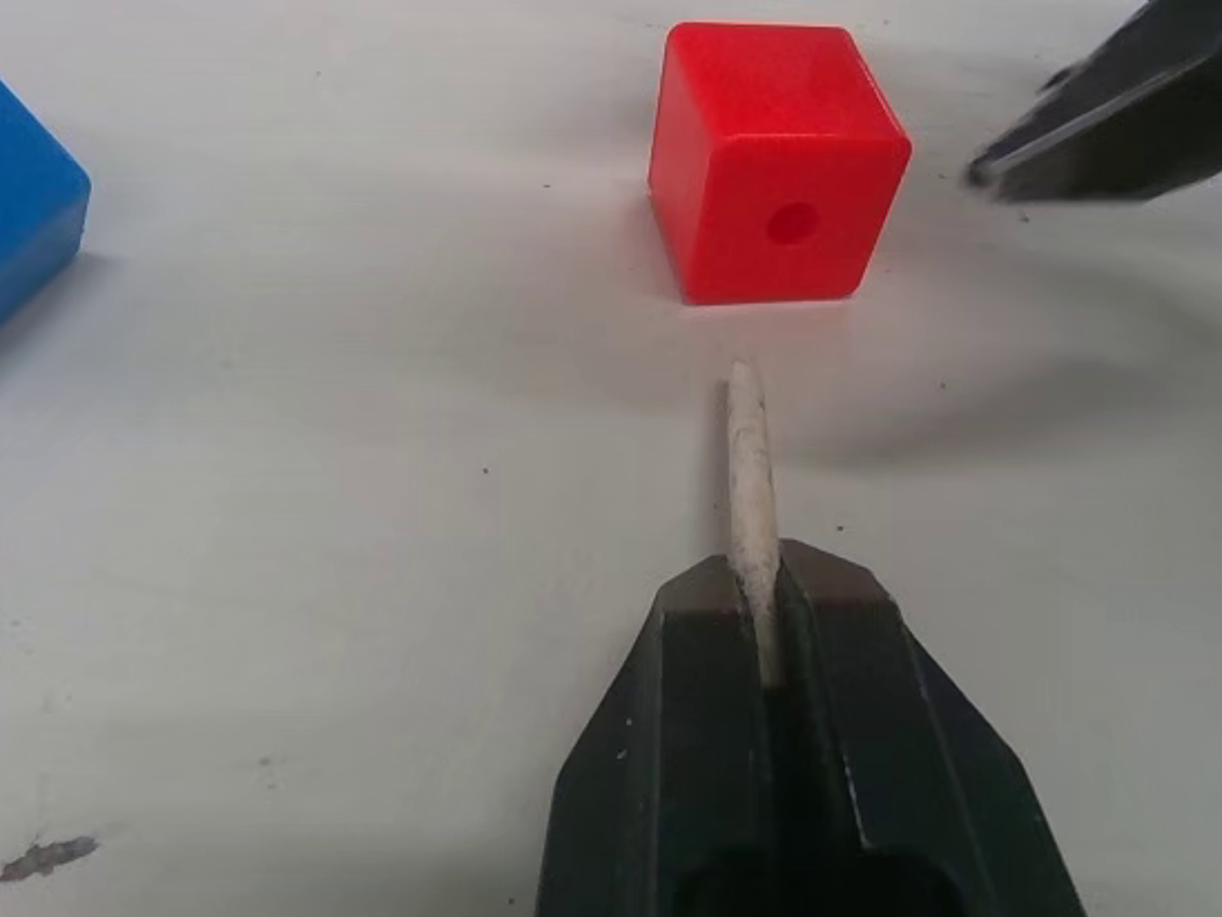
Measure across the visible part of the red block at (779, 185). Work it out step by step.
Physical size ≈ 4.1 cm
Opposite edges: (779, 25), (779, 302)
Size in pixels = 302 − 25 = 277 px
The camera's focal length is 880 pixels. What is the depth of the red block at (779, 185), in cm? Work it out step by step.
Depth = focal length × physical size / size in pixels = 880 × 4.1 / 277 = 13.0 cm
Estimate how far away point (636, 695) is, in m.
0.076
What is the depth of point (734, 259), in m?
0.133
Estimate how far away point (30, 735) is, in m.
0.091
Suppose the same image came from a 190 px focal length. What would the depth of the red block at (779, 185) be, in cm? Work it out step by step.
Depth = focal length × physical size / size in pixels = 190 × 4.1 / 277 = 2.8 cm
